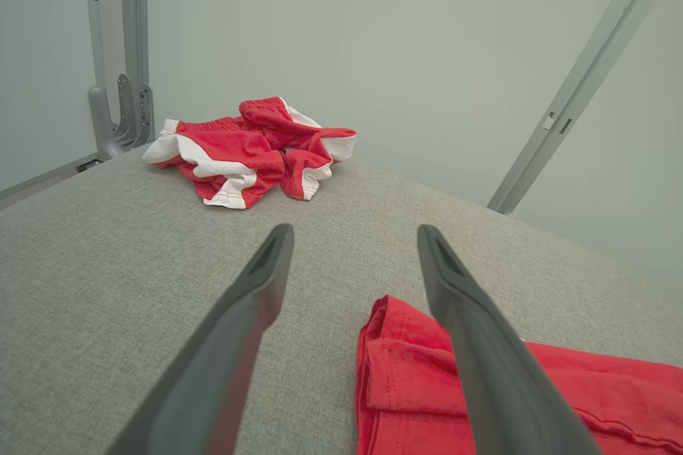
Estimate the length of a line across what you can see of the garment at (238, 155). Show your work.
Physical span ≈ 21.1 cm
Endpoints: (159, 166), (355, 139)
Span in the image = √((355 - 159)² + (166 - 139)²) = 198 px
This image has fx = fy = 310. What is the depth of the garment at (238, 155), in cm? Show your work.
Distance from the camera = focal length × physical span / span in the image = 310 × 21.1 / 198 = 33.0 cm
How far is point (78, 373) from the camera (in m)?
0.157
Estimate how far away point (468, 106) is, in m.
0.660
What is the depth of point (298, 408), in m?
0.175
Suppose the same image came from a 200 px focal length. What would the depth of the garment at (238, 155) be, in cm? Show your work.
Distance from the camera = focal length × physical span / span in the image = 200 × 21.1 / 198 = 21.3 cm
